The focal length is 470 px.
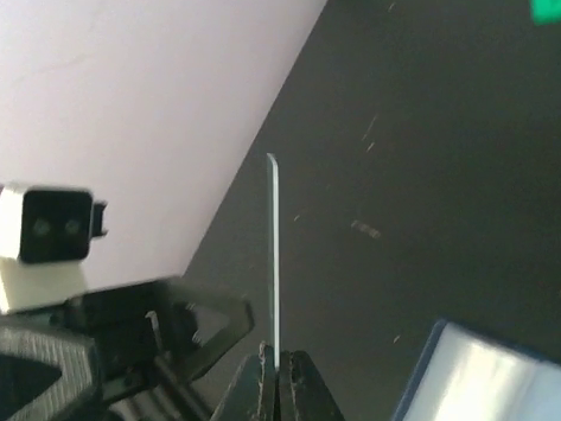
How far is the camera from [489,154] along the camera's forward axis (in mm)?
371

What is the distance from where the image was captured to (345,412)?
35.5 cm

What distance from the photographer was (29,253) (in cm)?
23.3

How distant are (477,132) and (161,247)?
1.662 feet

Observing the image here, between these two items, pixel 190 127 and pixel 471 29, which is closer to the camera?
pixel 471 29

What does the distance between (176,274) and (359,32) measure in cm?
45.8

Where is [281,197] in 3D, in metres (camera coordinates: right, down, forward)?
(0.001, -0.016, 0.583)

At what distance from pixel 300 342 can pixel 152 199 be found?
387mm

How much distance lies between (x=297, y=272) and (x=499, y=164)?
22.0cm

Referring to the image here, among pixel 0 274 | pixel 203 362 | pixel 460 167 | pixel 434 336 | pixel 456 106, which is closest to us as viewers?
pixel 0 274

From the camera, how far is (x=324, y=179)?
1.744 feet

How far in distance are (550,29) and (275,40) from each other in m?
0.498

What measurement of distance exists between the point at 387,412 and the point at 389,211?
173mm

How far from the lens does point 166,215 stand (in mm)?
732

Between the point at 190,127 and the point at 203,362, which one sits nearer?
the point at 203,362

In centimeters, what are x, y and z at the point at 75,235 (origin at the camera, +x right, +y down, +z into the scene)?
(-11.4, 1.4, 25.3)

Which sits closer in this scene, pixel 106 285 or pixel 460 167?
pixel 460 167

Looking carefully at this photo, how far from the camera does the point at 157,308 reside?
11.03 inches

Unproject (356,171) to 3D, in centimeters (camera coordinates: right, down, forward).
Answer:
(7.9, -4.1, 49.1)

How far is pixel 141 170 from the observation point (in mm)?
706

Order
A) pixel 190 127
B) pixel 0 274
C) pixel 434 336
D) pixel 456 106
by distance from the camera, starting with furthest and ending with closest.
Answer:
pixel 190 127 > pixel 456 106 > pixel 434 336 > pixel 0 274

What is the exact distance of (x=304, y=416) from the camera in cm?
6.6

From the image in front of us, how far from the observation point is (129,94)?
0.686 metres
